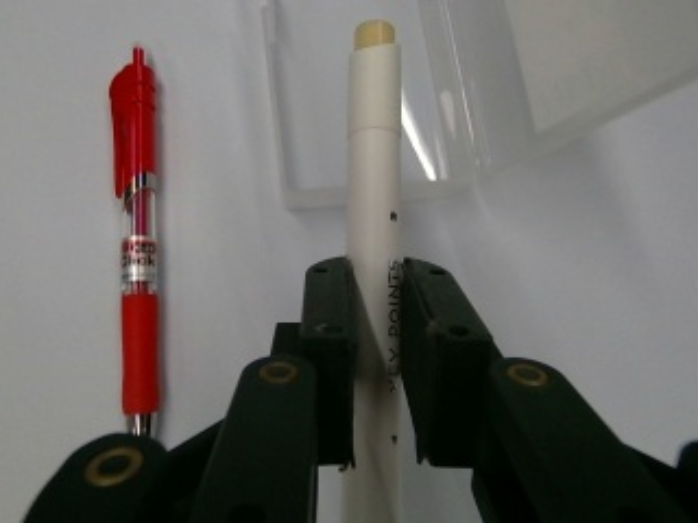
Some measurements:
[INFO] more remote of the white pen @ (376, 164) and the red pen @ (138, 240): the red pen
